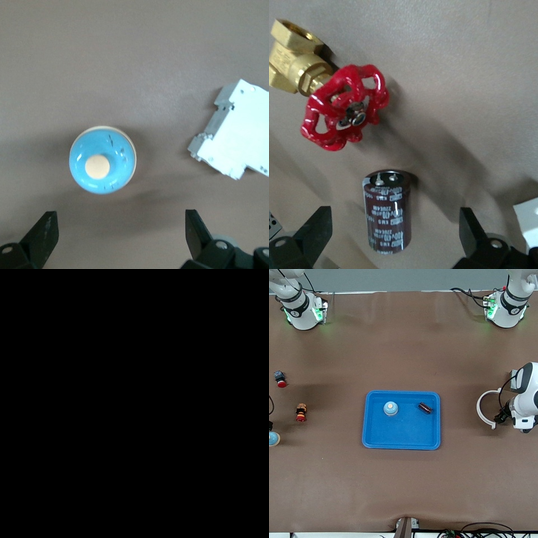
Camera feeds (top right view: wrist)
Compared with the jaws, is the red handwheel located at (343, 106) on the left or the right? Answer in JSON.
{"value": "left"}
